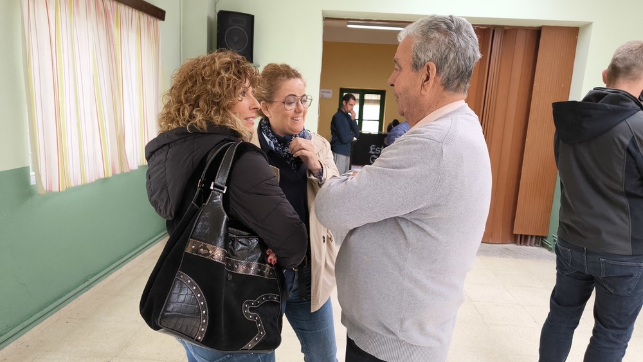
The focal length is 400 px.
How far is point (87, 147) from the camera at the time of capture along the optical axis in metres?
2.63

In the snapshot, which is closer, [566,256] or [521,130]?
[566,256]

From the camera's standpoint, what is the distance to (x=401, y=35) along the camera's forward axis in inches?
41.5

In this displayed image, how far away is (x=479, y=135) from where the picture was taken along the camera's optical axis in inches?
38.1

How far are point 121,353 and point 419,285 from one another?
1924 mm

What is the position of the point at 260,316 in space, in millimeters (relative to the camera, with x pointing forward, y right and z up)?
(987, -151, -334)

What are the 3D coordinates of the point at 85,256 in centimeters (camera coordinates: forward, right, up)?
(277, -163, -52)

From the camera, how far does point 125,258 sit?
3268 mm

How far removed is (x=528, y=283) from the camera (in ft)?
11.4

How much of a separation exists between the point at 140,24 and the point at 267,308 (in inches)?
119

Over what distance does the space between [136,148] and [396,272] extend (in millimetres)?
2934

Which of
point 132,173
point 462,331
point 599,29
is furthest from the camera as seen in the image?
point 599,29

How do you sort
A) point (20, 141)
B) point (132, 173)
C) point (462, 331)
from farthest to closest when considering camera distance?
point (132, 173), point (462, 331), point (20, 141)

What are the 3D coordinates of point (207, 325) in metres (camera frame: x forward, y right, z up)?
(0.93, -0.27, -0.34)

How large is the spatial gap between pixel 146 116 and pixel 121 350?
6.42 ft

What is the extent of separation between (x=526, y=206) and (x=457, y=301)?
382cm

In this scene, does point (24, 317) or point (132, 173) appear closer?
point (24, 317)

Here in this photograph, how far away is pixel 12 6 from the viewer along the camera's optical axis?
208 centimetres

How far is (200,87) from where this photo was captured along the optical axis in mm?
1088

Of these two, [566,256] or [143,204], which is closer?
[566,256]

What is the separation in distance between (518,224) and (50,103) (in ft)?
14.4

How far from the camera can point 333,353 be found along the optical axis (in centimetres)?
148

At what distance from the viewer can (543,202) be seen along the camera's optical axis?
171 inches
